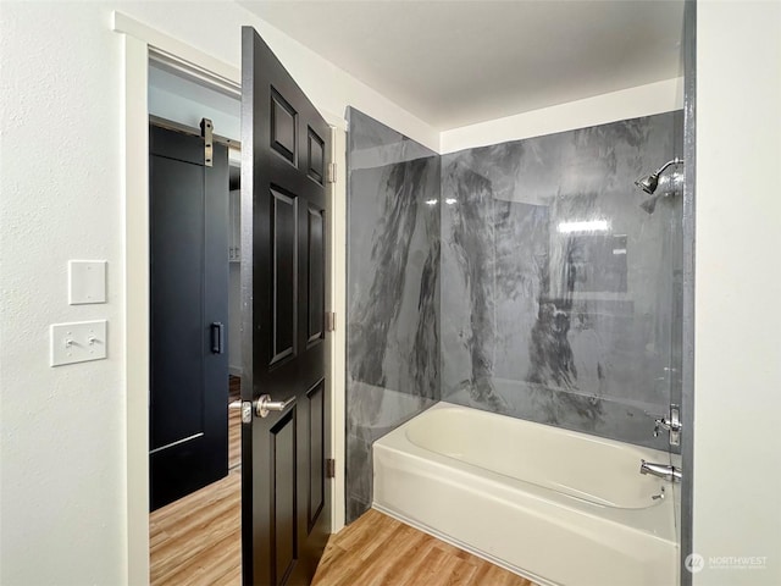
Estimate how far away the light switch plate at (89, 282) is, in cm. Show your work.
Opposite edges: (87, 260), (87, 304)
True size ≈ 13.2 cm
Size in pixels = 304 - 260 = 44 px
Focal length ≈ 390 px
Depth = focal length × true size / size in pixels = 390 × 13.2 / 44 = 117.0 cm
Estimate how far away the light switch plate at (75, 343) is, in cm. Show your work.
Opposite edges: (49, 343), (107, 343)
True size ≈ 16.9 cm
Size in pixels = 107 - 49 = 58 px
Depth = focal length × true size / size in pixels = 390 × 16.9 / 58 = 113.6 cm
